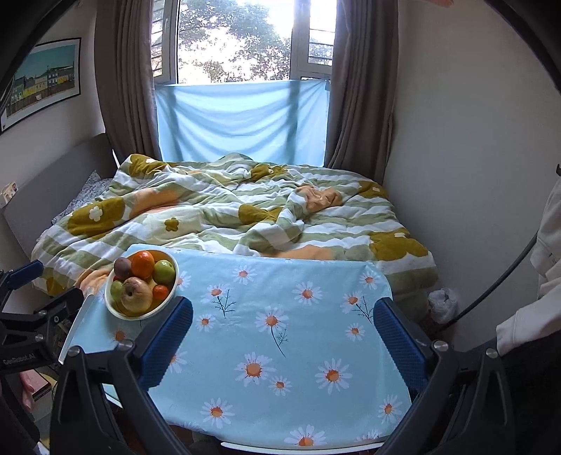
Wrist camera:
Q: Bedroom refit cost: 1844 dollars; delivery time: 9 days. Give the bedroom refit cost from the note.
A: The bedroom refit cost is 1844 dollars.
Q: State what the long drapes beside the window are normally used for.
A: They are normally used to block light and give privacy.
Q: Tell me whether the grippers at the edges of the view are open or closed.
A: They look open.
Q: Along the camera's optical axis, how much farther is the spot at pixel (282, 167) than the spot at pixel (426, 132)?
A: ~491 millimeters
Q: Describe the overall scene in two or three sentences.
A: This is a bedroom with a table in front of a bed, and a bowl of fruit sits on the table's daisy-print cover. The bed has a patterned green, white and orange cover, and behind it is a window with dark curtains and a light blue cloth across its lower part. Dark robotic grippers reach in from both sides.
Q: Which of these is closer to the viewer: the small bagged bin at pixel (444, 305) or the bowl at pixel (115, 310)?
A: the bowl
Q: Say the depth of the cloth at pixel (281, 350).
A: ~341 millimeters
